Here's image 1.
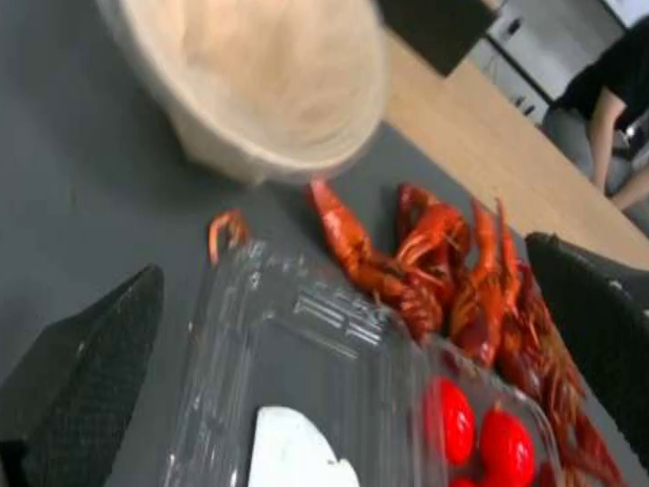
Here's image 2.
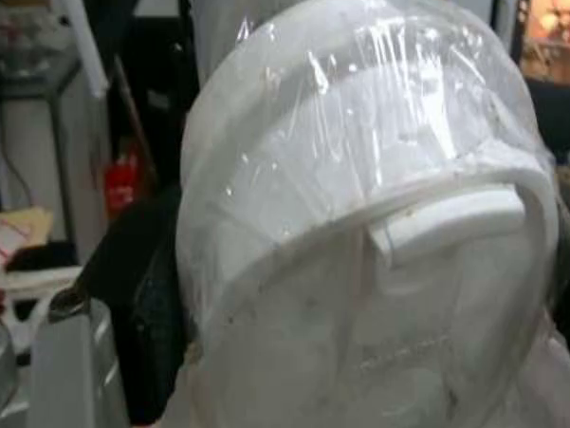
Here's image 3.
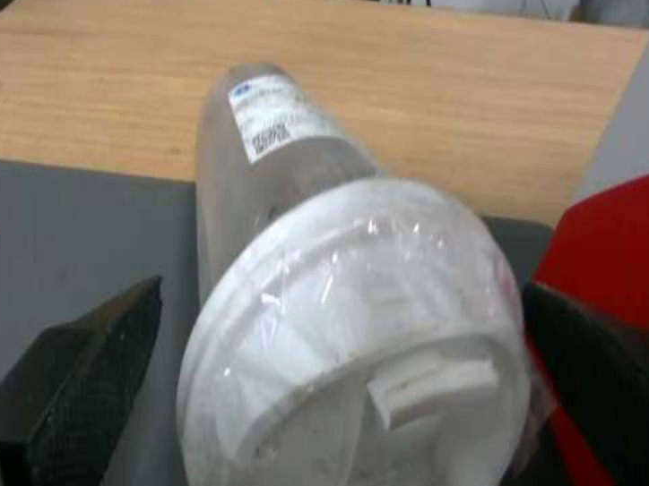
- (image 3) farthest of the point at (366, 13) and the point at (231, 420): The point at (366, 13).
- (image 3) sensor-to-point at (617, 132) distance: 13.3 cm.
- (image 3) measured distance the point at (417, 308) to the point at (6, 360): 16.3 cm.
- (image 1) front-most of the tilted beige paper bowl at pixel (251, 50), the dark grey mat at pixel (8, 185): The dark grey mat.
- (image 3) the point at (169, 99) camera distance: 28.6 cm.
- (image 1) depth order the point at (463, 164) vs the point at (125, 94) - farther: The point at (463, 164).
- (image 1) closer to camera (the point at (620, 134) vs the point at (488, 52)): The point at (620, 134).
